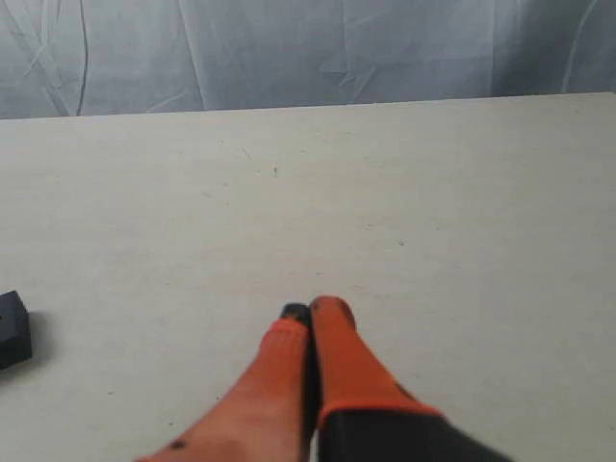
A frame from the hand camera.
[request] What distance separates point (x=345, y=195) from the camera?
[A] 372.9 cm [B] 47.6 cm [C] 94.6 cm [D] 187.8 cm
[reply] B
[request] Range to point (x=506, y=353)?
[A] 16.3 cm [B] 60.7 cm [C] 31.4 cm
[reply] C
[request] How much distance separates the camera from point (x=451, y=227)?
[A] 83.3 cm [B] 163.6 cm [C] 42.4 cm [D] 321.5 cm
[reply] C
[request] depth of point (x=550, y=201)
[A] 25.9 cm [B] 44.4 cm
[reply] B
